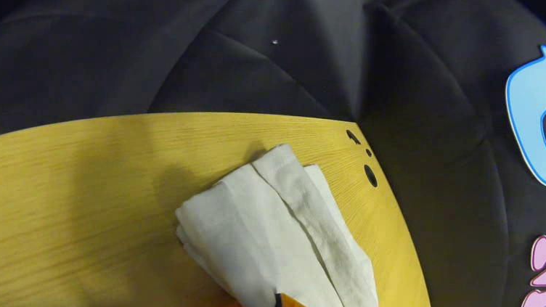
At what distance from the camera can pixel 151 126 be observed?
14.0 centimetres

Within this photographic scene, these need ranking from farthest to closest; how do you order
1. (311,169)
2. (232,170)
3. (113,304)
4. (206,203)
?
(311,169) > (232,170) > (206,203) > (113,304)

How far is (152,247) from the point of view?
0.324ft

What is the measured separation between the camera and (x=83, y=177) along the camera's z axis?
3.58 inches

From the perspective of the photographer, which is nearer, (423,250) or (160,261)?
(160,261)

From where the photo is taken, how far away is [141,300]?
7.6 centimetres

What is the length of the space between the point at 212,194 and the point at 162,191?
0.098 feet

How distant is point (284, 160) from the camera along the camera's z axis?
20.1cm

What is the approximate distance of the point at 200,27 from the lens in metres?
0.402

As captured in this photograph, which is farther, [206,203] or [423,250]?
[423,250]

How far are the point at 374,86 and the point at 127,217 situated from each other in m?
0.589

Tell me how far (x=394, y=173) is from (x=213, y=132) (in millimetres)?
521

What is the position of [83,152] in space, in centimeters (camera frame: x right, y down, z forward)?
(-10.3, -0.7, 9.7)

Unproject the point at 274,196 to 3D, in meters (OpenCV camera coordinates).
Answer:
(0.001, 0.037, 0.174)

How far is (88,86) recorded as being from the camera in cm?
32.8

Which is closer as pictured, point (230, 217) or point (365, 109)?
point (230, 217)

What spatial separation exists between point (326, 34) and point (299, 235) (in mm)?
487

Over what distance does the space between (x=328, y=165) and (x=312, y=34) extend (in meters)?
0.356

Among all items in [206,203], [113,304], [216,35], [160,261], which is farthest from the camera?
[216,35]

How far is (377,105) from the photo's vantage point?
54.0 centimetres

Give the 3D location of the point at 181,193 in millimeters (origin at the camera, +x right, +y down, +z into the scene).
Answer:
(-56, 26, 130)

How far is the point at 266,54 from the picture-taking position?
487 millimetres

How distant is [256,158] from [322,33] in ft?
1.383
